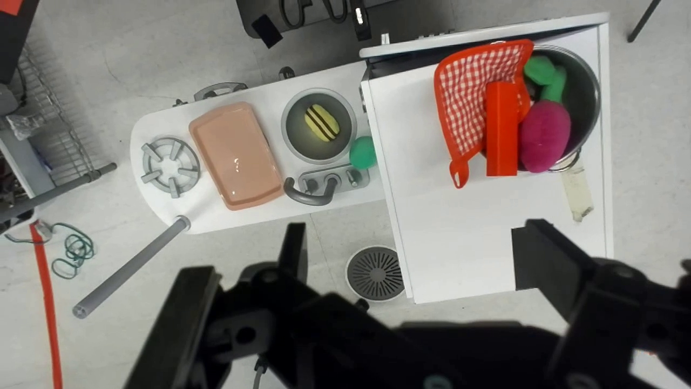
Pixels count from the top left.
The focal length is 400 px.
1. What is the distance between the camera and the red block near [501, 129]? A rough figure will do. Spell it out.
Thirty-nine centimetres.
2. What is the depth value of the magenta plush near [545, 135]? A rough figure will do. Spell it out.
Thirty-seven centimetres.
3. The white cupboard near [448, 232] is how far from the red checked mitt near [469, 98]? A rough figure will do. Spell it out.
Eighteen centimetres.
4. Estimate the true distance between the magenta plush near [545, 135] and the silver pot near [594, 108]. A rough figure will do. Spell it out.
Six centimetres.
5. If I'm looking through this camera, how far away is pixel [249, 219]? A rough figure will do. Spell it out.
Ninety-four centimetres.
